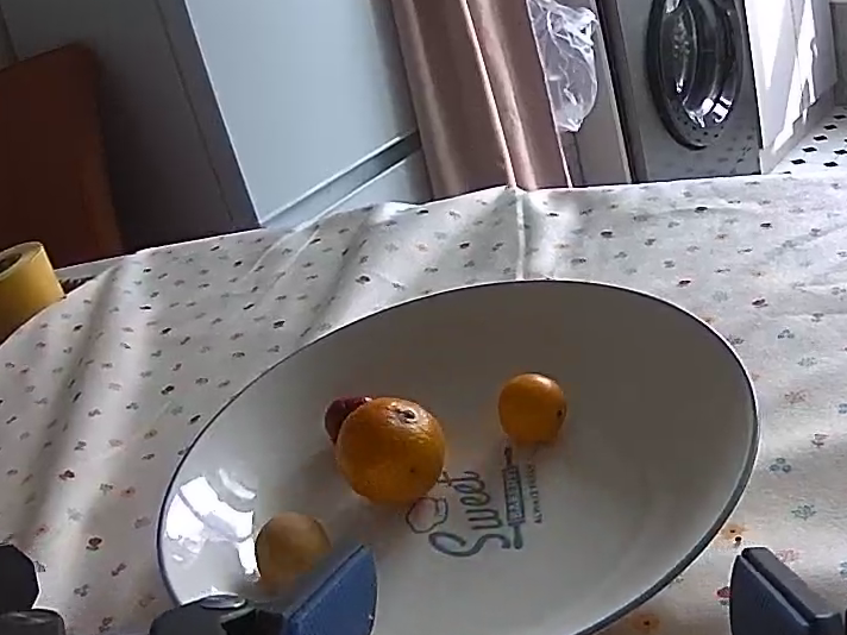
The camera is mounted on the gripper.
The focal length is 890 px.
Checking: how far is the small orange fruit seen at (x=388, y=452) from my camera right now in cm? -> ~30.6 cm
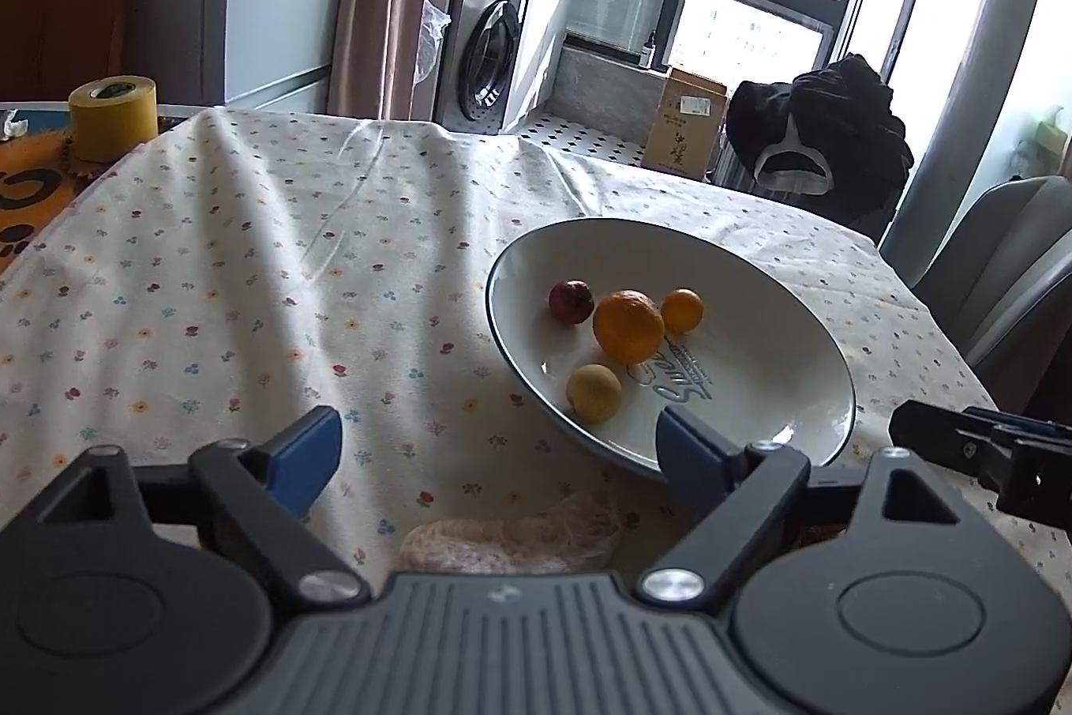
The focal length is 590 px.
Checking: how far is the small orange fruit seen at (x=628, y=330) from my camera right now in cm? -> ~28.6 cm
